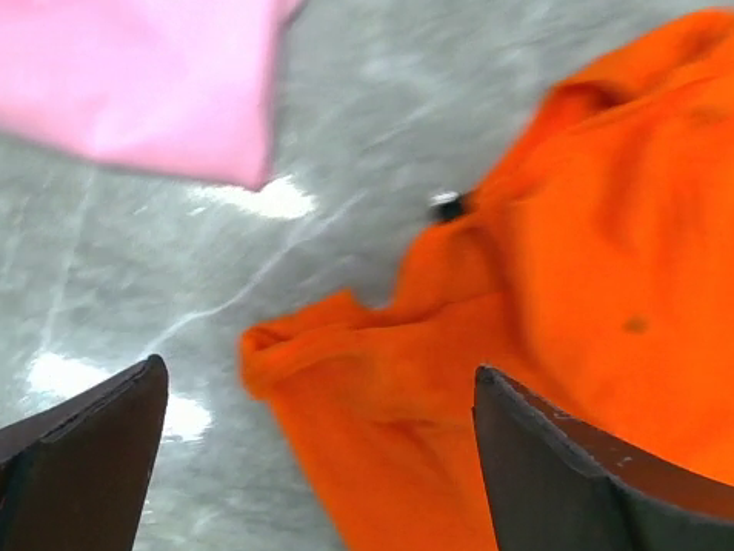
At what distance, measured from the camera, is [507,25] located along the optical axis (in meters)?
0.260

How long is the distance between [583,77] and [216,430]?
0.702ft

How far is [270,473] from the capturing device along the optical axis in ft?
0.847

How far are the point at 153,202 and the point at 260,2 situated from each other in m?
0.088

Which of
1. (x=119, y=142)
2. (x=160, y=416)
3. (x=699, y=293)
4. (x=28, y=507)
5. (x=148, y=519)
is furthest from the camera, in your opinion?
(x=699, y=293)

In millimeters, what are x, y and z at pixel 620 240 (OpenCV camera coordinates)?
(106, -14, 256)

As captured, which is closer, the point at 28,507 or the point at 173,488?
the point at 28,507

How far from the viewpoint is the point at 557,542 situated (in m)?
0.091

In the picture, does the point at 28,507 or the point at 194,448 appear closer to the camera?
the point at 28,507

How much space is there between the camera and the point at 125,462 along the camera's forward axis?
118 mm

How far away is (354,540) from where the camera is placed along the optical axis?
0.259 meters

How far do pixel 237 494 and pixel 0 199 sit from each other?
158 millimetres

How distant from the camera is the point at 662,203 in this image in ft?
0.850

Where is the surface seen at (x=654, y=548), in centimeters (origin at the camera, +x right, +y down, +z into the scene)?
(3.0, 2.9, 6.3)

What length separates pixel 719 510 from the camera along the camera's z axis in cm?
6.5

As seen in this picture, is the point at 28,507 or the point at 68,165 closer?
the point at 28,507

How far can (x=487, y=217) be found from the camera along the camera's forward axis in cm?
24.6

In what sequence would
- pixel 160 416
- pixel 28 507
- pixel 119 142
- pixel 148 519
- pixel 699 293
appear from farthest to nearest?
pixel 699 293, pixel 148 519, pixel 119 142, pixel 160 416, pixel 28 507

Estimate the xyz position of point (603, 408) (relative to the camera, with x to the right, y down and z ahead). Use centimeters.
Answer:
(10.3, 5.8, 26.3)

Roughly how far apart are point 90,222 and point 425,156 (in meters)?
0.142

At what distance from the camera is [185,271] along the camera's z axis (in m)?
0.249

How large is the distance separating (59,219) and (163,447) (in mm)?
105

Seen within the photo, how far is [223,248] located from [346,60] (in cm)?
9.3
